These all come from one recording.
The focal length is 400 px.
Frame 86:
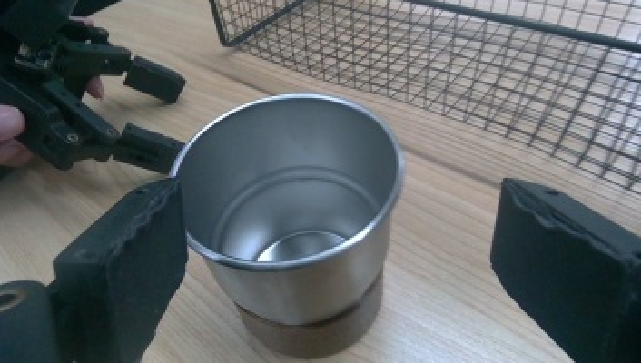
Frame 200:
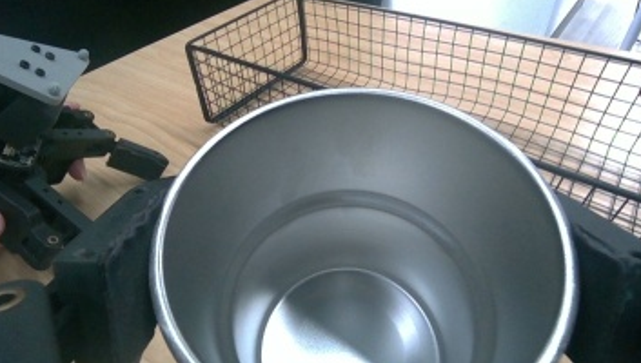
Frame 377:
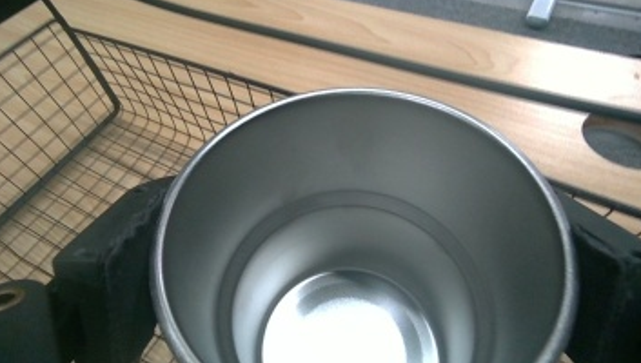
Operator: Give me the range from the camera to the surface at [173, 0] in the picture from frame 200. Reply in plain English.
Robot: That's 49.2 in.
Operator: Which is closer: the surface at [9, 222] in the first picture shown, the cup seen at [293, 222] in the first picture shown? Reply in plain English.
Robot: The cup seen at [293, 222] in the first picture shown is closer.
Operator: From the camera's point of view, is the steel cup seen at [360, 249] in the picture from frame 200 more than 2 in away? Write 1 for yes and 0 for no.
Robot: 1
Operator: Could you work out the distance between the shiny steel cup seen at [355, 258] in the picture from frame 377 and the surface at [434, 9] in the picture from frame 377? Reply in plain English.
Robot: They're about 64.5 in apart.
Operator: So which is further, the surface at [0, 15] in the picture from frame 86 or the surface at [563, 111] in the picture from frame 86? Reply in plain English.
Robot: Farther: the surface at [563, 111] in the picture from frame 86
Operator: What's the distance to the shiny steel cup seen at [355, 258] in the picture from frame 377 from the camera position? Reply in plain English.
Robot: It's 4.6 in away.
